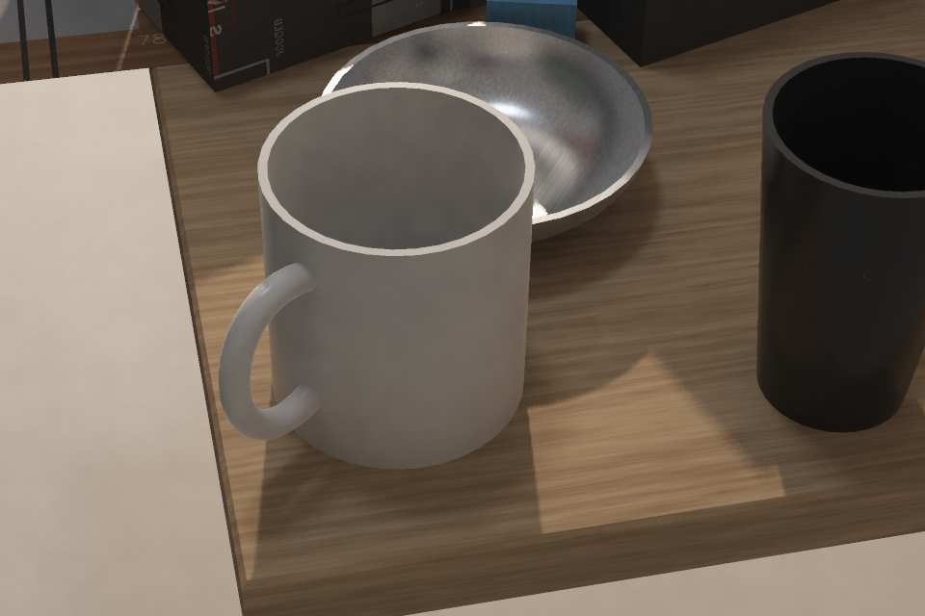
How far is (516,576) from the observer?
64.6 centimetres

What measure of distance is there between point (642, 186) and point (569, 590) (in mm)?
688

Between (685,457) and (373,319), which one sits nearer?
(373,319)

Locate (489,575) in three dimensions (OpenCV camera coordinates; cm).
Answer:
(0.9, 8.7, 64.2)

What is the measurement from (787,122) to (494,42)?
183mm

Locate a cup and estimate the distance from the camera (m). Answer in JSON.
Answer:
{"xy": [842, 240], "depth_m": 0.605}

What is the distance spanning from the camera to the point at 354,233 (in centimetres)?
69.3

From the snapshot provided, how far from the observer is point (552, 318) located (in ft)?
2.335

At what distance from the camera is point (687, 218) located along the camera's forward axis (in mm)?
754

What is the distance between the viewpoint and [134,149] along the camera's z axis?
5.802 ft

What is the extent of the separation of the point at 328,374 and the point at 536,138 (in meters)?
0.186

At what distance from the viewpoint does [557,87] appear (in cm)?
78.8

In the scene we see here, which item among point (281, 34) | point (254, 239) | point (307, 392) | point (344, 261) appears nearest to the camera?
point (344, 261)

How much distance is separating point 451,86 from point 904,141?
0.680 feet

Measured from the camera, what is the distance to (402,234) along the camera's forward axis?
698 mm

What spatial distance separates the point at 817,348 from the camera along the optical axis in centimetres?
64.5

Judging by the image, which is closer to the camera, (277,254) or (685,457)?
(277,254)

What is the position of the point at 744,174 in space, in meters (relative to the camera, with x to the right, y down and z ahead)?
(0.110, -0.052, 0.773)
